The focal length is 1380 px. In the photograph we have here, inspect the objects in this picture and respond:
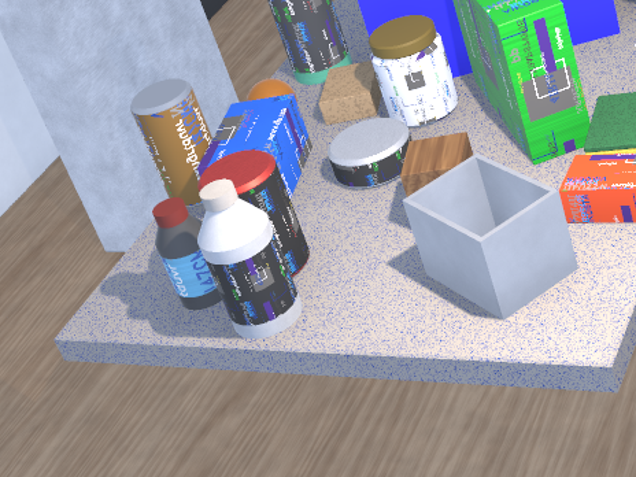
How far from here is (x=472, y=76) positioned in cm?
149.7

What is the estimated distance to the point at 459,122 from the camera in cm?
142.1

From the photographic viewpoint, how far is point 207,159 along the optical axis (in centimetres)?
137.5

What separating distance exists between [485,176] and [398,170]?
0.175 meters

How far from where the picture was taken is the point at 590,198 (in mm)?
1187

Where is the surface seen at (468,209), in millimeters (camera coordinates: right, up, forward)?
(132, 26, 1211)

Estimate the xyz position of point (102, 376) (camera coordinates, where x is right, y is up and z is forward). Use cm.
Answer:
(-42.2, -26.9, 272.2)

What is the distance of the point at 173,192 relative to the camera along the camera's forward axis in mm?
1438

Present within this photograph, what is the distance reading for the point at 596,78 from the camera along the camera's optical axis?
140.9cm

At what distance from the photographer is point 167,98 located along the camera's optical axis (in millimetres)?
1390

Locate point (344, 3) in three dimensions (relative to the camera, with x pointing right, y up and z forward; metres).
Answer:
(0.034, 0.300, 1.765)

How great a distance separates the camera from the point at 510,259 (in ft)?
3.648

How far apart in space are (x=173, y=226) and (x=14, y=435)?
152.4cm

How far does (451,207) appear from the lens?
1.201 meters

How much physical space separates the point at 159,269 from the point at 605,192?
1.471 feet
